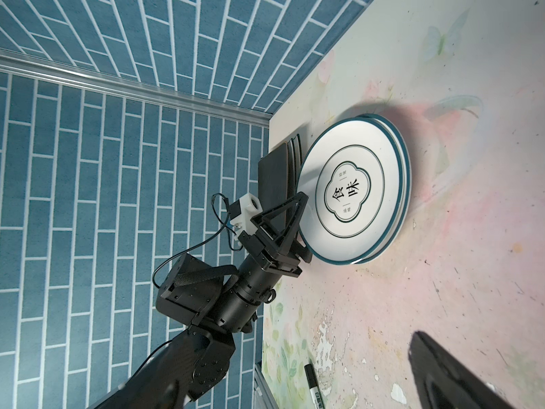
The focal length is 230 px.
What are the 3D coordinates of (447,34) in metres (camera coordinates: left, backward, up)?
(-0.168, -0.209, 0.153)

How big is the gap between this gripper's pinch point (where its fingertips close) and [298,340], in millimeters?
428

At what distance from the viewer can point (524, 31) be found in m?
0.154

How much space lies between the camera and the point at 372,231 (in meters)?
0.259

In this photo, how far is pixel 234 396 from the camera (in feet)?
2.325

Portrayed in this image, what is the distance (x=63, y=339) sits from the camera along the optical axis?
0.586 metres

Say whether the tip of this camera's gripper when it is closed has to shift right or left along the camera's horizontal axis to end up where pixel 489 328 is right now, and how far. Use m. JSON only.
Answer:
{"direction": "right", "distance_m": 0.162}

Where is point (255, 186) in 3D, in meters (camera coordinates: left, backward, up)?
(0.050, -0.755, 0.052)

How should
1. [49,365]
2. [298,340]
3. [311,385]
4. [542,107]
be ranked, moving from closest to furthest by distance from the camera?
[542,107] → [311,385] → [298,340] → [49,365]

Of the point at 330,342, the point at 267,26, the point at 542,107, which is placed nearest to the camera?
the point at 542,107

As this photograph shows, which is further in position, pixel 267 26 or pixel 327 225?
pixel 267 26

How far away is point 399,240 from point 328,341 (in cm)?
21.4

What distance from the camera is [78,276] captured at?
60.2cm

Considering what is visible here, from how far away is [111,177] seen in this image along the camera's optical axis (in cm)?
63.5

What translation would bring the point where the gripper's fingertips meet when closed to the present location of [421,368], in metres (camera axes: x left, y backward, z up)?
(-0.041, 0.021, 0.002)

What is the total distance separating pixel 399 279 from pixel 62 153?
755mm

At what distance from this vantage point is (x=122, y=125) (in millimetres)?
649

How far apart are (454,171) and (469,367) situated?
157 mm

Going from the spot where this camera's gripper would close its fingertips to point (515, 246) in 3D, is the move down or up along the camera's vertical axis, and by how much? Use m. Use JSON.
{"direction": "up", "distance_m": 0.026}

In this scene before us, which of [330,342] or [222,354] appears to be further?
[330,342]

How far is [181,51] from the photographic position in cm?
50.8

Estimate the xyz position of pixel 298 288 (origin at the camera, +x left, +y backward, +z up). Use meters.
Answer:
(-0.057, -0.476, -0.166)

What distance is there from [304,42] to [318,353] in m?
0.533

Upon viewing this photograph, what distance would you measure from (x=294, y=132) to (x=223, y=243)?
1.223ft

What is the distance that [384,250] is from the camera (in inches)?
9.47

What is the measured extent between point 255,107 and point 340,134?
46.5cm
